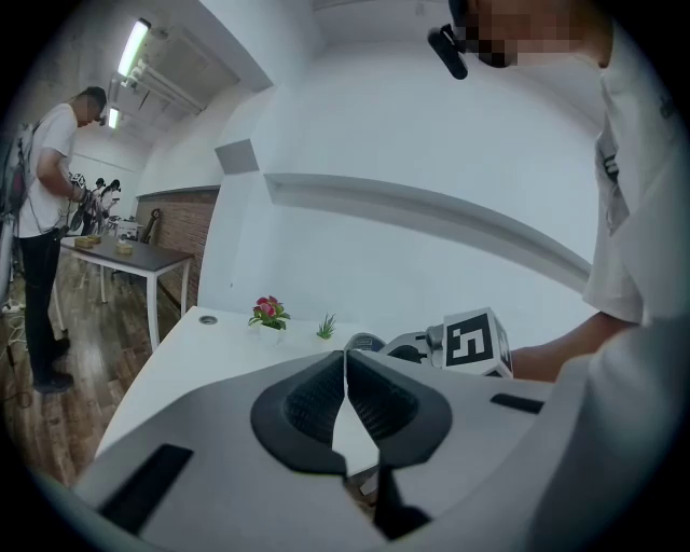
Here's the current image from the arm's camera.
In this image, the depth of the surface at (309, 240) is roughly 94.5 centimetres.
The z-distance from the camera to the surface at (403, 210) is 80.3 centimetres.
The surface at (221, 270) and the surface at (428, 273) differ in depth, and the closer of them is the surface at (428, 273).
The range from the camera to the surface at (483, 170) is 54.6 centimetres.
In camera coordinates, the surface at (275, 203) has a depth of 101.1 centimetres.
